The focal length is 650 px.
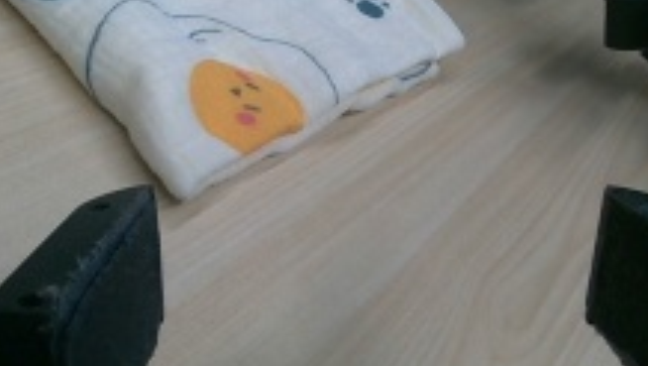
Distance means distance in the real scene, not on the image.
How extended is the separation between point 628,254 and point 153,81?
12.1 centimetres

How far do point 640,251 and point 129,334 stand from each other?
2.69 inches

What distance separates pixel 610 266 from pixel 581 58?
278 millimetres

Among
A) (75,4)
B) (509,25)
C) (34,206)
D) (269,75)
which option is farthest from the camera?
(509,25)

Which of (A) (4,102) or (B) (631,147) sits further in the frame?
(B) (631,147)

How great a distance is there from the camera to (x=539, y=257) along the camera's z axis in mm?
220

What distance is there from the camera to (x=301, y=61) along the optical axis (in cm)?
20.2

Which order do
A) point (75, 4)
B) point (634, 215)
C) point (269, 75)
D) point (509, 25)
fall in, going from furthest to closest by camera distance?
point (509, 25)
point (269, 75)
point (75, 4)
point (634, 215)

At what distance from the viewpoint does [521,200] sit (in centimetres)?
23.6

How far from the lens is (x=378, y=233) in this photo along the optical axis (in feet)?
0.629

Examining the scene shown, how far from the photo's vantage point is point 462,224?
21.2cm

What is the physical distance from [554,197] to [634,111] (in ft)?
0.380

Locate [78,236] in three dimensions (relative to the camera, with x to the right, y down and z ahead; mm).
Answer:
(-31, 7, 81)

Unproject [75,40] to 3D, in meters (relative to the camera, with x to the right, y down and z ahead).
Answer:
(-0.065, -0.037, 0.168)

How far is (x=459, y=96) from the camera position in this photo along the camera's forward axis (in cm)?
26.1

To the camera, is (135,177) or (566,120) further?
(566,120)

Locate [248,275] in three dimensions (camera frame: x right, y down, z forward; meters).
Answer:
(-0.019, 0.023, 0.162)

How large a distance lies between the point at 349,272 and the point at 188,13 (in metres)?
0.092

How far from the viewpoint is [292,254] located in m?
0.172

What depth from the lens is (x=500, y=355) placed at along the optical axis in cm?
18.3

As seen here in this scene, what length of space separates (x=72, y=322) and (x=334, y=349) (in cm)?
10.1

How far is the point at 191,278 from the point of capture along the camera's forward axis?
0.506ft
